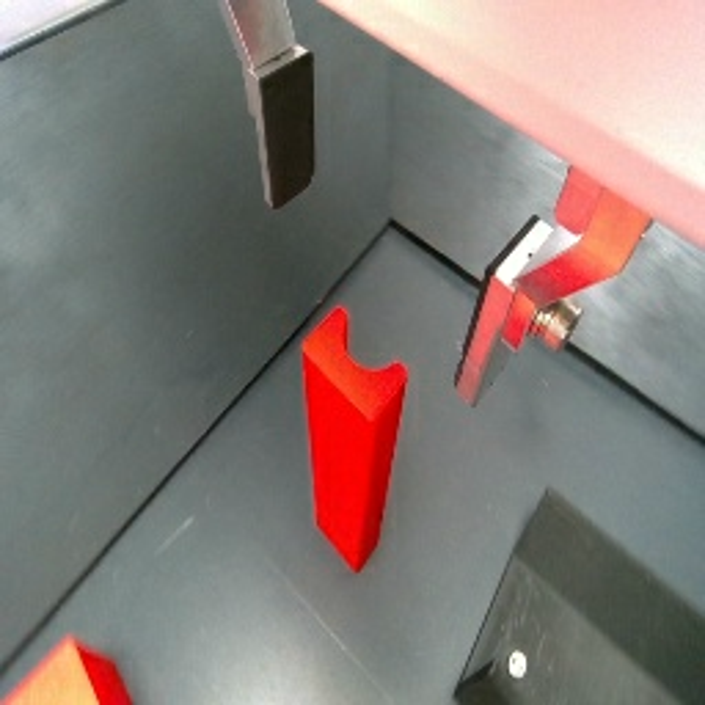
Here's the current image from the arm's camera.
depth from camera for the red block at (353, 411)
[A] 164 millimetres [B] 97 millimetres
A
